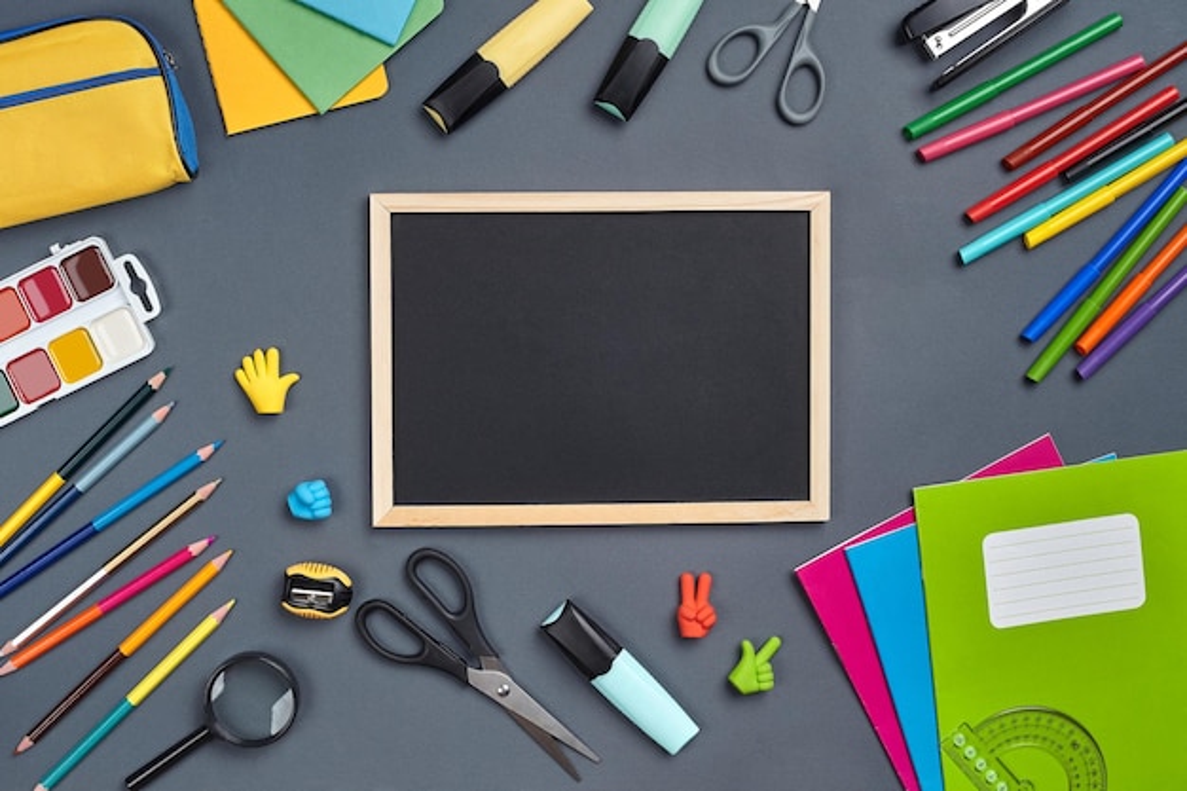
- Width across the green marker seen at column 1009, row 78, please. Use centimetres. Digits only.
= 1.0
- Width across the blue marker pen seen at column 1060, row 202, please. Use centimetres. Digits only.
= 0.9
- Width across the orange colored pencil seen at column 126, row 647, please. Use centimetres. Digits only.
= 0.8
